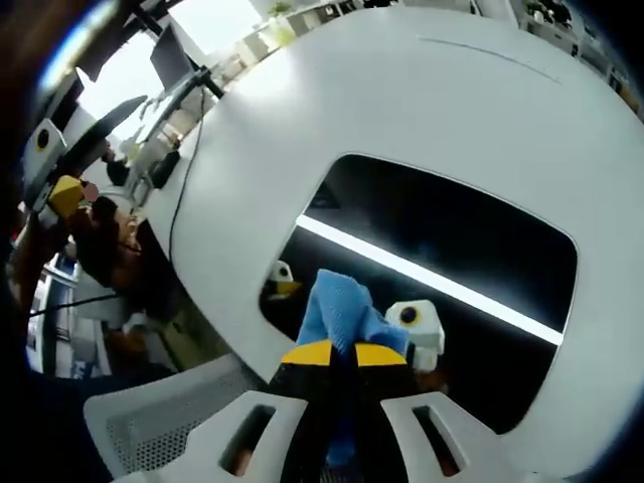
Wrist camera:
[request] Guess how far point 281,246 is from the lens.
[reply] 170 mm.
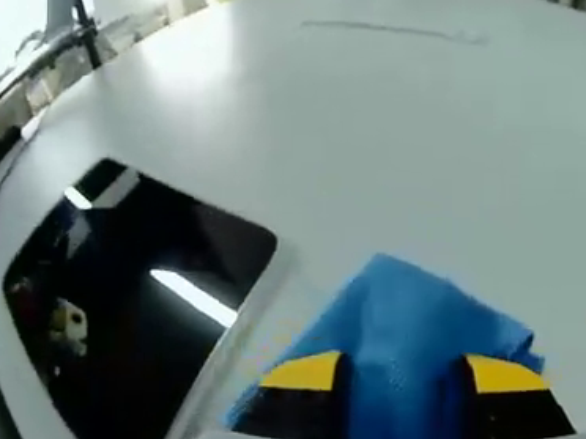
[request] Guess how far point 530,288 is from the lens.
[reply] 123 mm.
